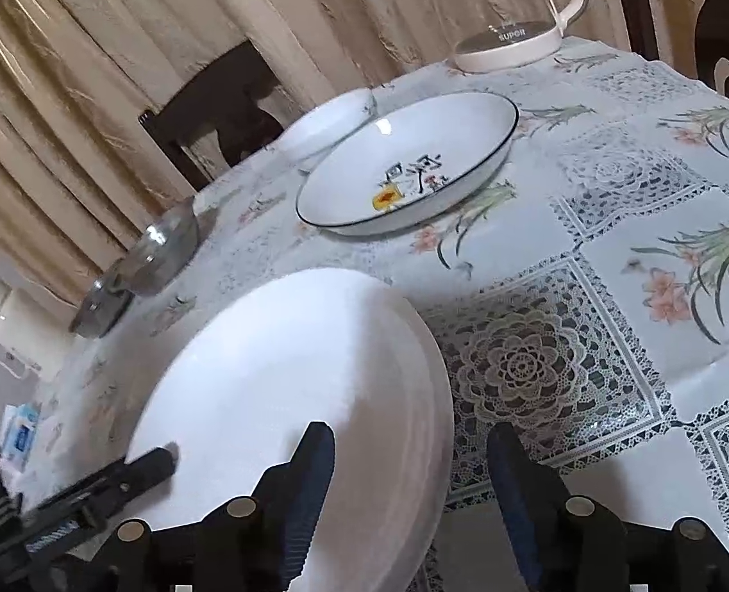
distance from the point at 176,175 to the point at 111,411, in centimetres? 71.3
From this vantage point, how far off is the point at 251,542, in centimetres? 6.6
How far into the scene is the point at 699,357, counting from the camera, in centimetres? 10.8
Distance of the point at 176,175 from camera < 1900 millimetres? yes
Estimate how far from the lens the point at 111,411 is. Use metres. 0.330
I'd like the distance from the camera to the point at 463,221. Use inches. 9.1
